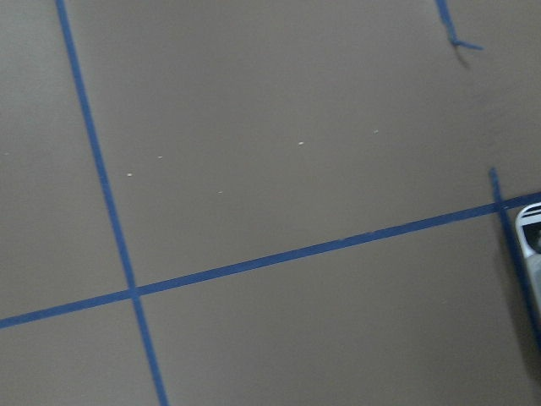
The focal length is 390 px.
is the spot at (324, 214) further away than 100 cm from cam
no
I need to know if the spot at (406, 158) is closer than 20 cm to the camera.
no
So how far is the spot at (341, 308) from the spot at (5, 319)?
The distance is about 38.5 cm.
